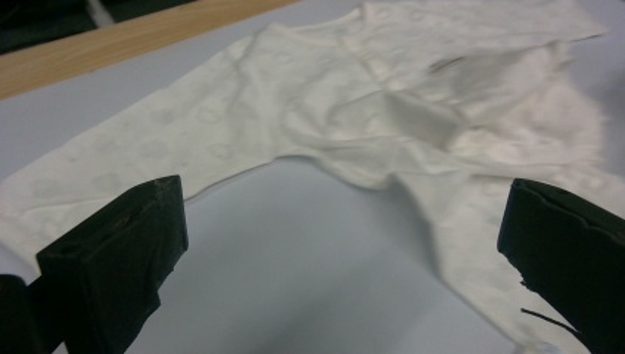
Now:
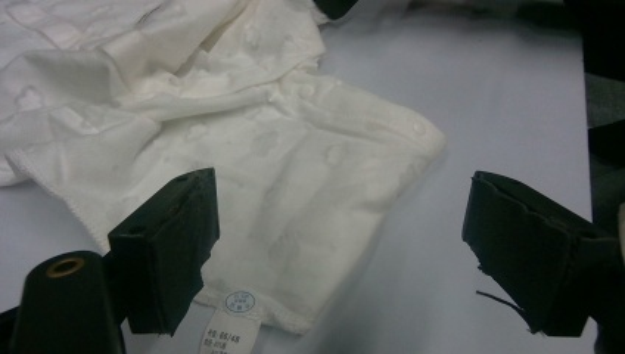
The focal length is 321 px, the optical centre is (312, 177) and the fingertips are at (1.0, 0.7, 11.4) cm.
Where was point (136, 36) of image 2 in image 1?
[483, 106]
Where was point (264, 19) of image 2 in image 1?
[555, 106]
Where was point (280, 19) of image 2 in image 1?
[572, 110]
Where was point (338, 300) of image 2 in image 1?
out of view
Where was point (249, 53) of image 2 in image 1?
[534, 132]
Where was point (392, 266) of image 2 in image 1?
out of view
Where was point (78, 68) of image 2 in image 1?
[427, 115]
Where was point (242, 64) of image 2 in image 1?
[528, 139]
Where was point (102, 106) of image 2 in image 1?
[439, 152]
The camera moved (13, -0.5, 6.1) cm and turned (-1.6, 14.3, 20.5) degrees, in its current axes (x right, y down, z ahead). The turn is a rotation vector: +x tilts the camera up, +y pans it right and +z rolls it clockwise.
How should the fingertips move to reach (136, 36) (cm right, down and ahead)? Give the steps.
Match in image 1: (483, 106)
Lens distortion: small
Corrected for the turn = (483, 106) rotated by (1.6, -14.3, -20.5) degrees = (360, 65)
Disparity in x = 360 - 136 = 224 px
Pixels from centre = 360 - 312 = 48 px
Depth = (focal length × move right - pixels from centre × move ahead) / disparity = (321 × 13 - 48 × 6.1) / 224 = (4173 - 292.8) / 224 = 3880.2 / 224 = 17.3 cm
Right of the camera ≈ -9.6 cm
Down from the camera ≈ -7.7 cm
Offset = (right, down, depth) - fingertips = (-9.6, -7.7, 17.3) - (1.0, 0.7, 11.4) = (-10.6, -8.4, 5.9) cm
Between the fingers? no
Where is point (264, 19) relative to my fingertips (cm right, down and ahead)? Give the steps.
Match in image 1: (555, 106)
Lens distortion: small
Corrected for the turn = (555, 106) rotated by (1.6, -14.3, -20.5) degrees = (415, 48)
Disparity in x = 415 - 264 = 151 px
Pixels from centre = 415 - 312 = 103 px
Depth = (focal length × move right - pixels from centre × move ahead) / disparity = (321 × 13 - 103 × 6.1) / 151 = (4173 - 628.3) / 151 = 3544.7 / 151 = 23.5 cm
Right of the camera = (x - centre x) × depth / focal length = (264 - 312) × 23.5 / 321 = -3.5 cm
Down from the camera = (y - centre y) × depth / focal length = (19 - 177) × 23.5 / 321 = -11.6 cm
Offset = (right, down, depth) - fingertips = (-3.5, -11.6, 23.5) - (1.0, 0.7, 11.4) = (-4.5, -12.3, 12.1) cm
Between the fingers? no
